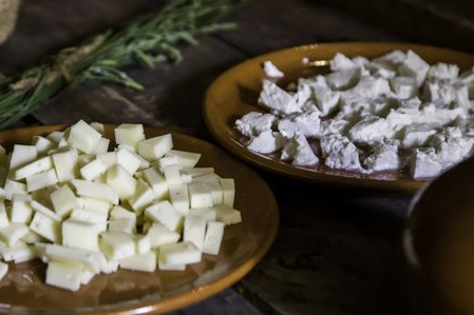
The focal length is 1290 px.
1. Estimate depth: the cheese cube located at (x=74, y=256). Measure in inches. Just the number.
26.8
